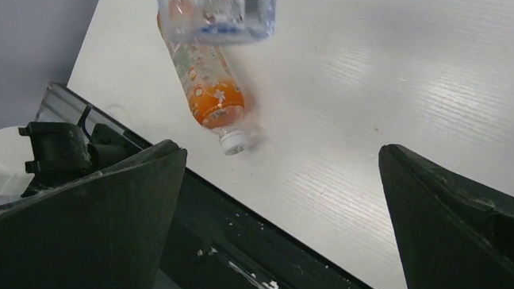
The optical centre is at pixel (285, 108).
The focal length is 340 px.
from the fingertips to the orange bottle, what's the x, y, z offset in cm? axes are x right, y down, z forward.

-7.7, -3.0, 23.6

